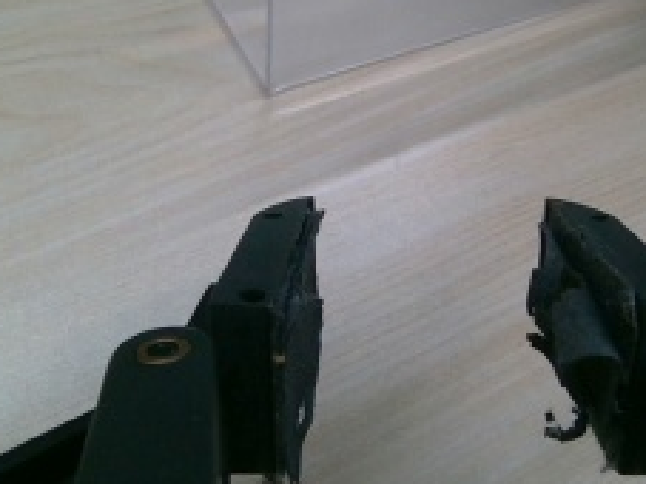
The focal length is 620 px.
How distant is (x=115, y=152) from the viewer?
0.554 feet

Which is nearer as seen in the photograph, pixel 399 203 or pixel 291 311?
pixel 291 311

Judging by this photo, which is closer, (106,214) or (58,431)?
(58,431)

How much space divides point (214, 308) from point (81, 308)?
0.08m

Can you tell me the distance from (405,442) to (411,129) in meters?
0.09

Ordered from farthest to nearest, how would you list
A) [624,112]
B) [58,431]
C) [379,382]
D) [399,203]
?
1. [624,112]
2. [399,203]
3. [379,382]
4. [58,431]

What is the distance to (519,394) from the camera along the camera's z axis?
0.472ft

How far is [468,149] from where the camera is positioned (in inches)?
7.04

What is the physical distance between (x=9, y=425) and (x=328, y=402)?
0.07 metres

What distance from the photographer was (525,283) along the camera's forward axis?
6.23 inches

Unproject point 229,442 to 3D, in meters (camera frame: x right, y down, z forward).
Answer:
(-0.012, 0.025, 0.081)

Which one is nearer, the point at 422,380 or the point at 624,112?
the point at 422,380

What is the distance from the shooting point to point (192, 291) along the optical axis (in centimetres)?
15.1

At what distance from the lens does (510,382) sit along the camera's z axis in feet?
0.48

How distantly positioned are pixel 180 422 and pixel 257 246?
34mm

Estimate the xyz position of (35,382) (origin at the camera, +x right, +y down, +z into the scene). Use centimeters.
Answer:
(-6.1, 3.0, 13.8)

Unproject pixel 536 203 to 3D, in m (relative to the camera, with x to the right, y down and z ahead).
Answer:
(0.061, -0.011, 0.171)

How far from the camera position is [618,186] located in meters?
0.18

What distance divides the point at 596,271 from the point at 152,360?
0.06 m

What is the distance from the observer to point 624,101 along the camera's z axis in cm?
19.5

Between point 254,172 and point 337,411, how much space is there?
67 millimetres

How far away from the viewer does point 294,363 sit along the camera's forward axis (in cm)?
8.5

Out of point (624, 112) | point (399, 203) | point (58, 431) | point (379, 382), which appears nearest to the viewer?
point (58, 431)
